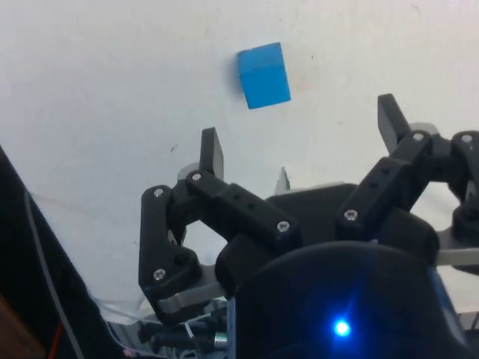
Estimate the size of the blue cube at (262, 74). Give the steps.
Actual size ≈ 6.6 cm
Endpoints: (257, 47), (268, 105)
Size in the image = √((268 - 257)² + (105 - 47)²) = 59 px
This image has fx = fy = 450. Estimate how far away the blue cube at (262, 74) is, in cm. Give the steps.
Distance = focal length × actual size / size in the image = 450 × 6.6 / 59 = 50.3 cm
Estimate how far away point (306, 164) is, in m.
0.645
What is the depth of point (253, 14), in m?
0.498
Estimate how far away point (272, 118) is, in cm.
59.0
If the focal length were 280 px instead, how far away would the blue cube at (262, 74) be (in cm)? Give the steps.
Distance = focal length × actual size / size in the image = 280 × 6.6 / 59 = 31.3 cm
